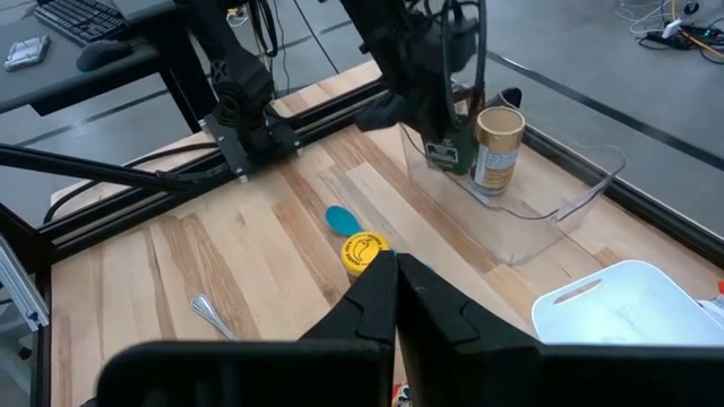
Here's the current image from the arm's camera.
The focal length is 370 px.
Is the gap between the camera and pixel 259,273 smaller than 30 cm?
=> no
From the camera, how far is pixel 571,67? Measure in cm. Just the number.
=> 238.9
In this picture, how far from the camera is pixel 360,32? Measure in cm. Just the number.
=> 37.9
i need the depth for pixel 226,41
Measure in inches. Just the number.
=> 19.8
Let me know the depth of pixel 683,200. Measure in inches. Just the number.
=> 62.5
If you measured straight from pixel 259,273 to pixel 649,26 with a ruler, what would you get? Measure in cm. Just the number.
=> 330.2
